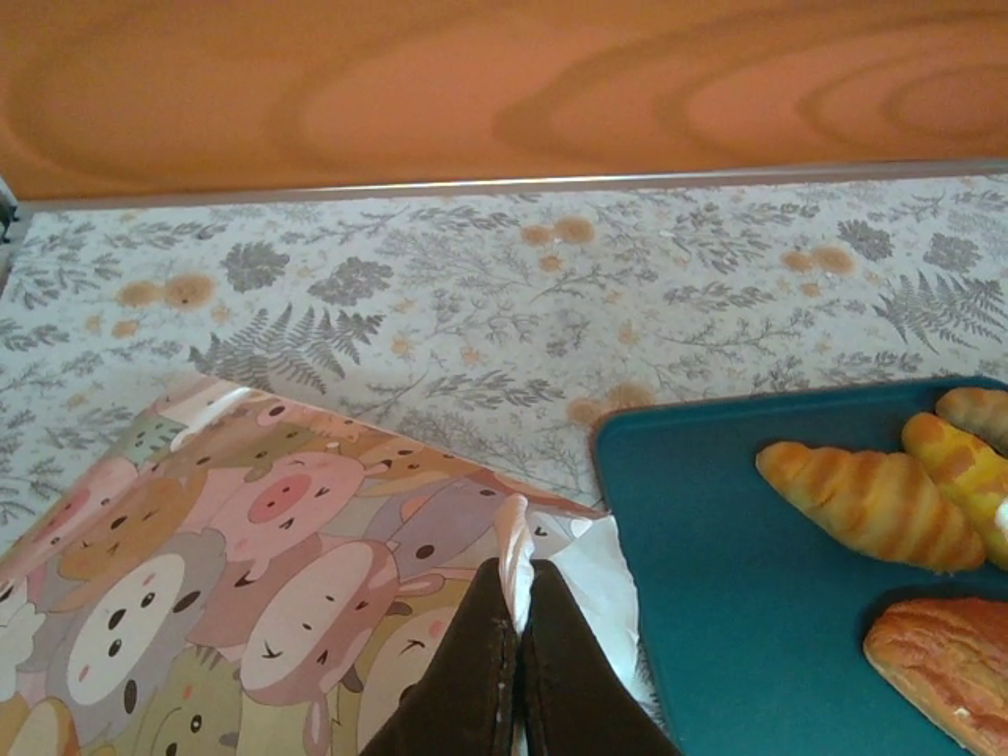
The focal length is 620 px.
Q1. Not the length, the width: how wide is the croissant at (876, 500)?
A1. about 67 mm

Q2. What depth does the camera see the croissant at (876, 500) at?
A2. about 401 mm

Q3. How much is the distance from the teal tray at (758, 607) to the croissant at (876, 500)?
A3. about 105 mm

